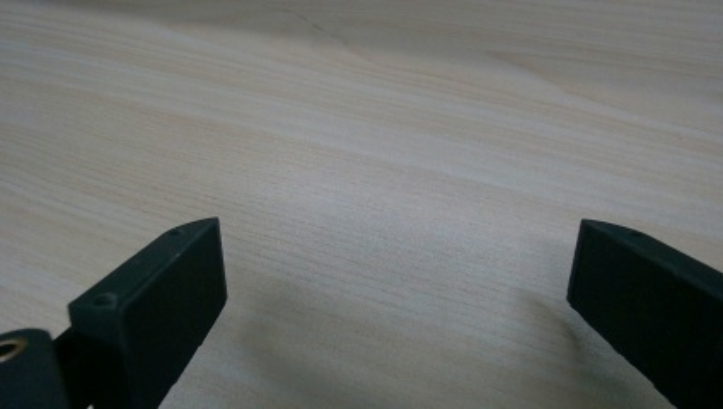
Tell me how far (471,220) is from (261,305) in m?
0.085

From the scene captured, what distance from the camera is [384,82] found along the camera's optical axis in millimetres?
190

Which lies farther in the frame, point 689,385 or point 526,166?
point 526,166

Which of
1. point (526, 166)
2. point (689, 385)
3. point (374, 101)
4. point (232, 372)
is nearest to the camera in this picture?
point (689, 385)

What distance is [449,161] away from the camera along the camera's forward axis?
6.36 inches

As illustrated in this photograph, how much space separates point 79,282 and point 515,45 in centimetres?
23.3

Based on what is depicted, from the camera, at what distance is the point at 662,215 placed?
0.466 ft

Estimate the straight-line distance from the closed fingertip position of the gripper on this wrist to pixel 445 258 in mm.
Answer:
37

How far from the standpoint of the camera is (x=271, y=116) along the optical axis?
18.2 cm

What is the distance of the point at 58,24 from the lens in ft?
0.782

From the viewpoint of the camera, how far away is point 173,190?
0.162 m

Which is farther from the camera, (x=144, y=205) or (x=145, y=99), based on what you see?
(x=145, y=99)

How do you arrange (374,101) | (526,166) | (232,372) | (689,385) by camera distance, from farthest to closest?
(374,101) → (526,166) → (232,372) → (689,385)

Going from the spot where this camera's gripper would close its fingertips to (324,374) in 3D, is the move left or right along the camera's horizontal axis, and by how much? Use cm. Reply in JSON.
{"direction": "left", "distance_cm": 2.0}

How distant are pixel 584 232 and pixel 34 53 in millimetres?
301

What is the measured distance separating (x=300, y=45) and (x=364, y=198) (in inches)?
4.37

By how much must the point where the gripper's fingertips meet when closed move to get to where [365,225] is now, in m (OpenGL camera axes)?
(-0.007, -0.002, -0.035)

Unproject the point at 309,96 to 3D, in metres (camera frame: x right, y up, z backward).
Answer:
(-0.026, 0.055, -0.188)

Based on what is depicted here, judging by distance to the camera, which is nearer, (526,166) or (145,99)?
(526,166)

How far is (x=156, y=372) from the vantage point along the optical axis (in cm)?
6.5

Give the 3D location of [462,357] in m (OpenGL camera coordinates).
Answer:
(0.033, -0.049, -0.119)

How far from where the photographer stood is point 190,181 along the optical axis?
0.538ft

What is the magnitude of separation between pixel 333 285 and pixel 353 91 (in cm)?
10.2

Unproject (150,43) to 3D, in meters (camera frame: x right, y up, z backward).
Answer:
(-0.126, 0.097, -0.221)

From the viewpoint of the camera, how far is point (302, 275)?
0.138 m

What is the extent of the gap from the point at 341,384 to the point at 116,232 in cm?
11.1

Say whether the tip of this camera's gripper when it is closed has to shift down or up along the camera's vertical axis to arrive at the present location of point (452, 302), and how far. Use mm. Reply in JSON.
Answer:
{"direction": "down", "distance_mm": 28}
